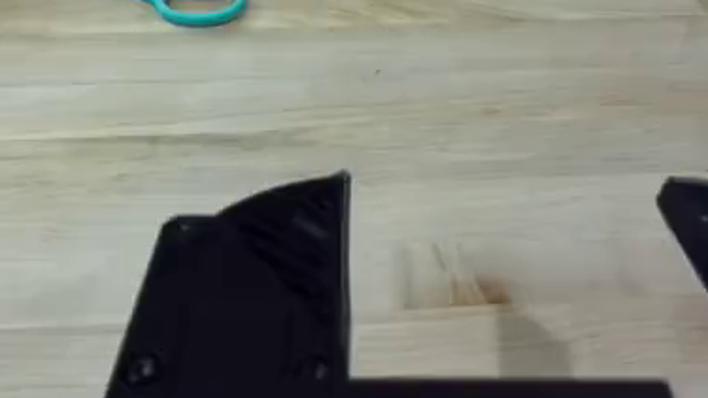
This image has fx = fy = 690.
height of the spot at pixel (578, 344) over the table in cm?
About 0.0 centimetres

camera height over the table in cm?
About 47.3 centimetres

